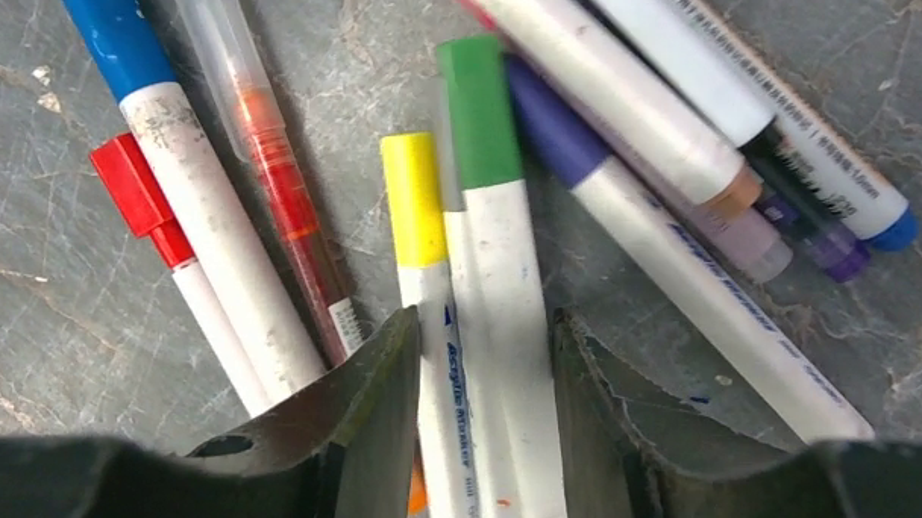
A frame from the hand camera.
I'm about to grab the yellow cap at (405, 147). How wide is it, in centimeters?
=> Approx. 1.1 centimeters.
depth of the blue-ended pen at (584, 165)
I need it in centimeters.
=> Approx. 14.0 centimeters.
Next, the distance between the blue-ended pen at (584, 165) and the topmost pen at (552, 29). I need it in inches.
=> Approx. 1.1 inches.
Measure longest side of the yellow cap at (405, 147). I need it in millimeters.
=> Approx. 29 millimeters.
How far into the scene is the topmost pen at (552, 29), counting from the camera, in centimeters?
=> Approx. 12.7 centimeters.
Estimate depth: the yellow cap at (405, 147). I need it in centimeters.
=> Approx. 14.3 centimeters.
